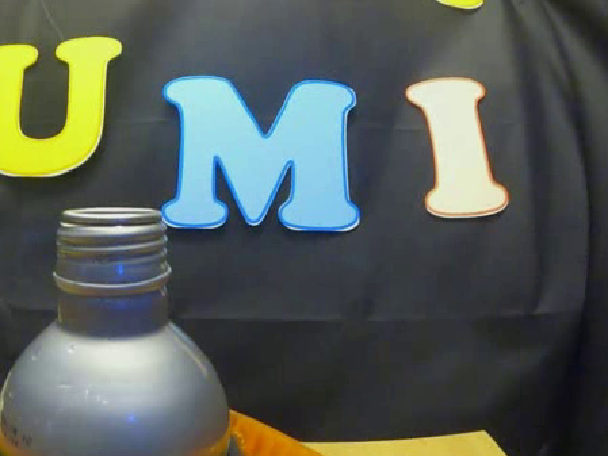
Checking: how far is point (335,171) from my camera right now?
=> about 722 mm
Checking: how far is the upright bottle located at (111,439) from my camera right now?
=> about 81 mm
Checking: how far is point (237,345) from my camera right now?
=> about 677 mm
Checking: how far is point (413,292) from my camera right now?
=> about 726 mm
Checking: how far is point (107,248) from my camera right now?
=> about 90 mm
